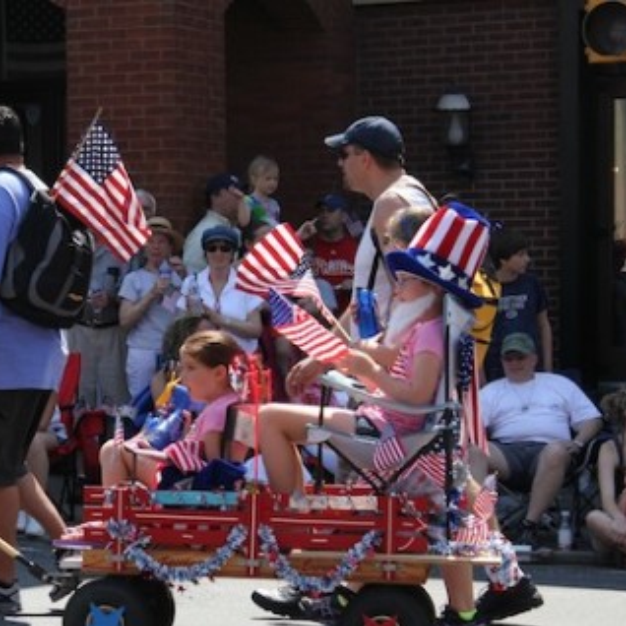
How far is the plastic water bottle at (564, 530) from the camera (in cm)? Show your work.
Opposite edges: (565, 510), (564, 550)
Real size ≈ 22.4 cm
Size in the image = √((565 − 564)² + (550 − 510)²) = 40 px
Focal length ≈ 2310 px
Distance from the camera = focal length × real size / size in the image = 2310 × 22.4 / 40 = 1293.6 cm
